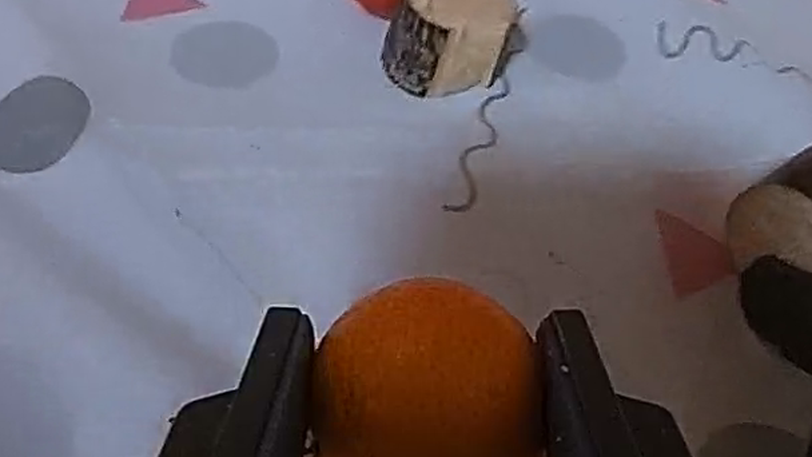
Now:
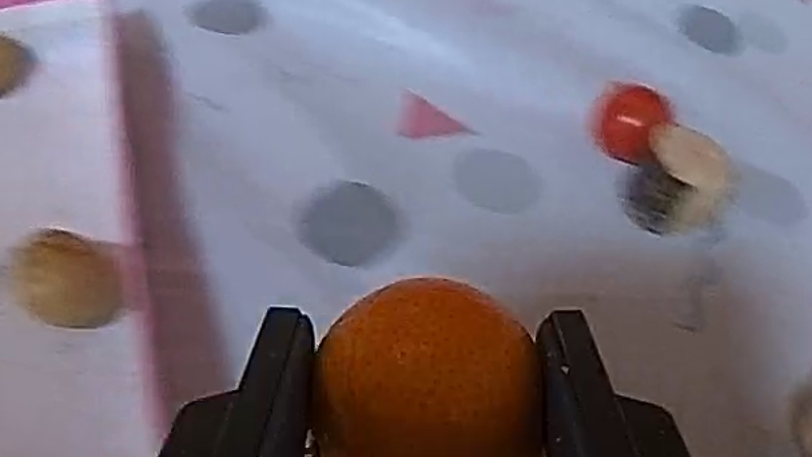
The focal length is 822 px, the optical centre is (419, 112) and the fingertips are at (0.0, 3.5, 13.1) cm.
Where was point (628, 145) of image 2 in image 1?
out of view
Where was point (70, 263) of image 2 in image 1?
out of view
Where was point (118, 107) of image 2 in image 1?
out of view
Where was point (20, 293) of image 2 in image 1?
out of view
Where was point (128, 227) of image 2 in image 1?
out of view
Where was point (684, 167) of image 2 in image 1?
[444, 10]
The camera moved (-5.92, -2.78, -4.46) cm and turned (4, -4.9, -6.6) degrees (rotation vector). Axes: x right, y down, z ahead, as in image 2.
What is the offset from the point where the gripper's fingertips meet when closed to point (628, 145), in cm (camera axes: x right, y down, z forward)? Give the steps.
In image 1: out of view, so can't triangulate
Estimated depth ≈ 28.2 cm
Right of the camera = (x - centre x) × depth / focal length = (628 - 419) × 28.2 / 822 = 7.2 cm
Down from the camera = (y - centre y) × depth / focal length = (145 - 112) × 28.2 / 822 = 1.1 cm
Offset = (right, down, depth) - fingertips = (7.2, 1.1, 28.2) - (0.0, 3.5, 13.1) = (7.2, -2.4, 15.1) cm
Between the fingers? no
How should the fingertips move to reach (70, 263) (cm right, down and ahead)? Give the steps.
In image 1: out of view, so can't triangulate
Estimated depth ≈ 19.3 cm
Right of the camera ≈ -8.9 cm
Down from the camera ≈ 3.8 cm
Offset = (right, down, depth) - fingertips = (-8.9, 3.8, 19.3) - (0.0, 3.5, 13.1) = (-8.9, 0.3, 6.2) cm
Between the fingers? no
